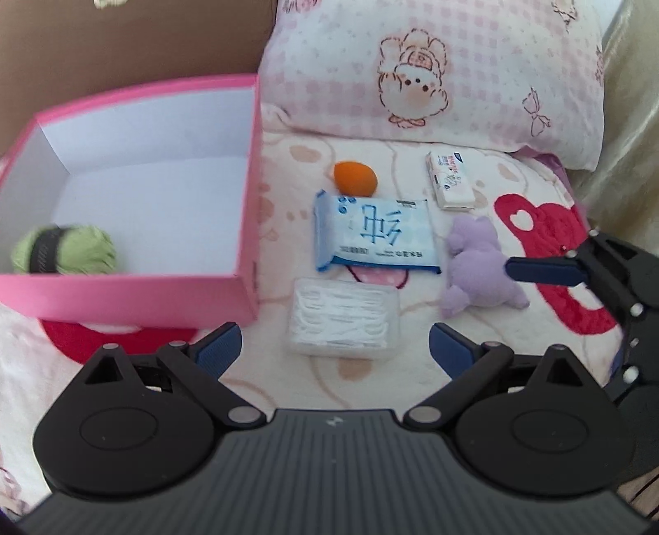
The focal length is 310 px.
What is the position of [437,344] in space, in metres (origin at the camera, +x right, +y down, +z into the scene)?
(0.046, 0.040, 0.127)

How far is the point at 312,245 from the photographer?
11.73 inches

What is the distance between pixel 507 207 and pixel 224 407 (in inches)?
15.87

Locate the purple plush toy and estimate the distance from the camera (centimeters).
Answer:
[478,264], 27.2 centimeters

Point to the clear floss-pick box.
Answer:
(343, 321)

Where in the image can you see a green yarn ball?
(63, 249)

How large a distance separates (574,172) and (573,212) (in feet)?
1.36

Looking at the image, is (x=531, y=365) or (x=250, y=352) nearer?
(x=531, y=365)

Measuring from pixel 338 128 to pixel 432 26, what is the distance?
19.6cm

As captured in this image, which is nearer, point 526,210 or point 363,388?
point 363,388

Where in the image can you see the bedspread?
(412, 366)

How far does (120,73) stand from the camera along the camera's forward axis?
1.010 ft

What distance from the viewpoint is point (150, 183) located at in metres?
0.30

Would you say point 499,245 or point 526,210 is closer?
point 499,245

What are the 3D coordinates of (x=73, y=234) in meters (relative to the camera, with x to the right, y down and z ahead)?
(-0.220, -0.017, 0.192)

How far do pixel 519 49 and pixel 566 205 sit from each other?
0.25 meters

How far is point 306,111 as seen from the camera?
342mm

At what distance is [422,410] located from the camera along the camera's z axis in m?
0.06

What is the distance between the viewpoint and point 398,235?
296mm

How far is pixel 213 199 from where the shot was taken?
0.999 ft

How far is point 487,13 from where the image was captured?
293 mm

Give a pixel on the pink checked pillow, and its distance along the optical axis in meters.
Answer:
(453,70), 0.335 meters
